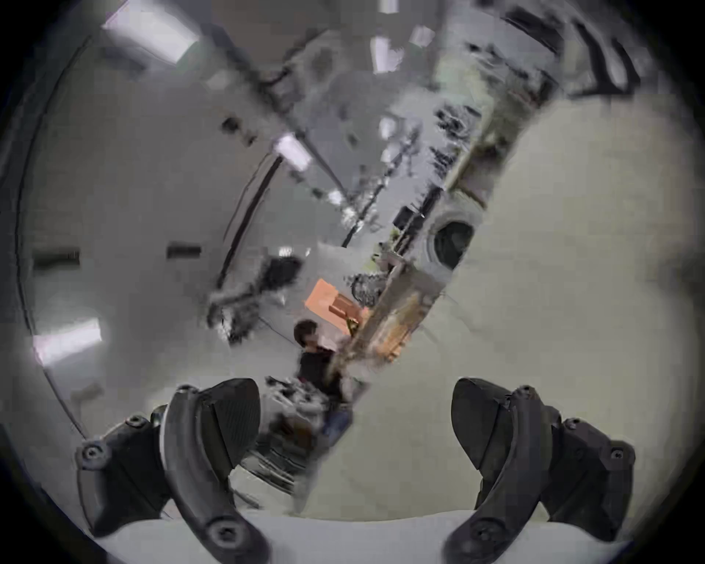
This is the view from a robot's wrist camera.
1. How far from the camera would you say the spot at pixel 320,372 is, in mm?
I'd say 1599 mm.
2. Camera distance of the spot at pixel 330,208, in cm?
I'd estimate 860.1 cm.
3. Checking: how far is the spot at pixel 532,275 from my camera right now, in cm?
Around 32.4 cm.
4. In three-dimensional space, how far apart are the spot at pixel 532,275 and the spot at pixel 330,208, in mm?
It comes to 8956 mm.
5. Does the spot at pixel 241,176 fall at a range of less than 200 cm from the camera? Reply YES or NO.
NO
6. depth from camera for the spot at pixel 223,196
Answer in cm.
440.9 cm.
